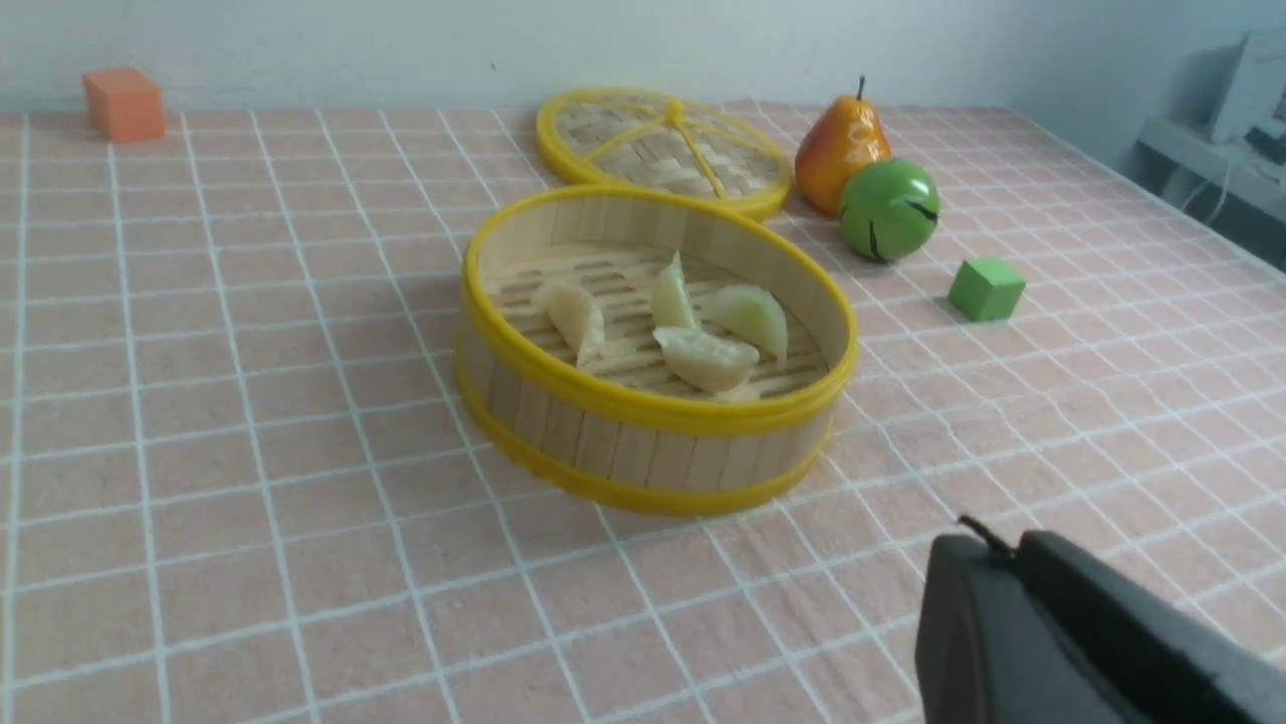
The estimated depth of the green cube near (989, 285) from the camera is 26.1 inches.
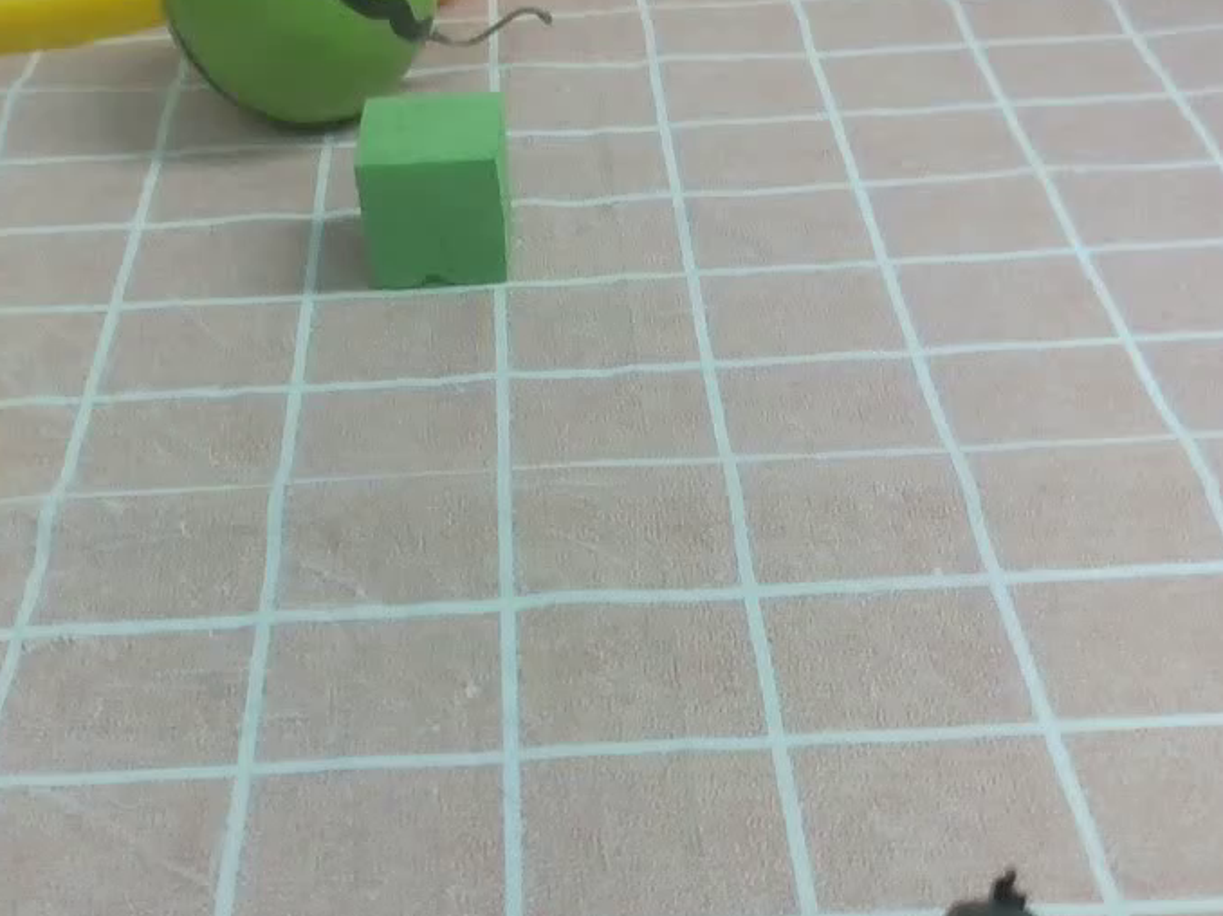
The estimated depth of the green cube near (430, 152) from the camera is 15.6 inches.
